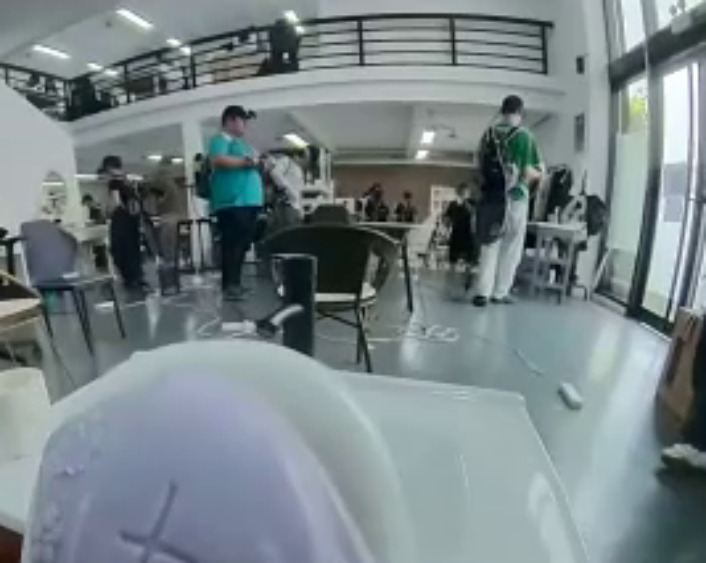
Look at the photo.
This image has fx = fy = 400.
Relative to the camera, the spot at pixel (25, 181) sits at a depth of 373.4 centimetres.
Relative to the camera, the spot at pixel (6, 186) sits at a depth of 343.1 centimetres.
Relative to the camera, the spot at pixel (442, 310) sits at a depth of 330.0 centimetres.
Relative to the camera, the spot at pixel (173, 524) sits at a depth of 4.7 centimetres.
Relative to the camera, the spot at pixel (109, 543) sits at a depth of 4.4 centimetres.
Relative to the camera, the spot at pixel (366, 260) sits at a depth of 152.3 centimetres.
